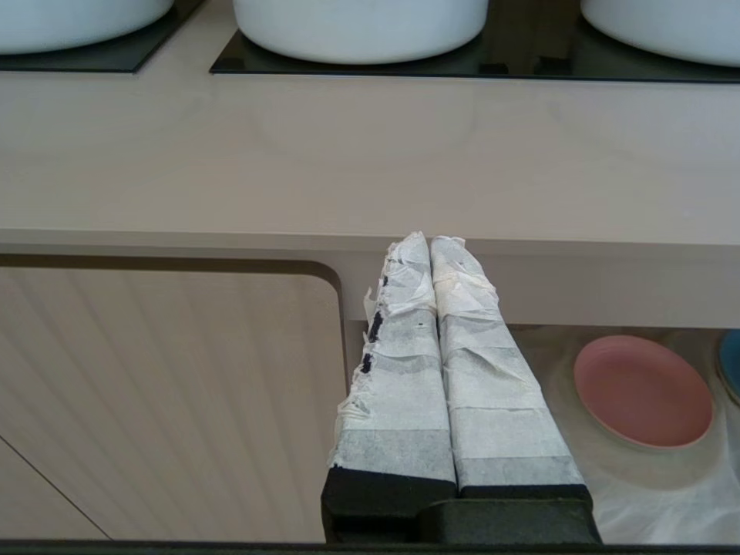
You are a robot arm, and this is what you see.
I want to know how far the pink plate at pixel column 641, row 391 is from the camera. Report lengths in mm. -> 725 mm
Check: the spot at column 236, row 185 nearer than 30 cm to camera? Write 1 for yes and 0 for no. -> 0
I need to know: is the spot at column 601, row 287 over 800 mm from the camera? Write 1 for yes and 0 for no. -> 0
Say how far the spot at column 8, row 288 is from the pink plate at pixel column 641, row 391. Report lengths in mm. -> 780 mm
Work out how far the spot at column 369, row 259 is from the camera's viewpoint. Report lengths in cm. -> 37.7 cm
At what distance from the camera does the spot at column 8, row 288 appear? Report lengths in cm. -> 41.1 cm
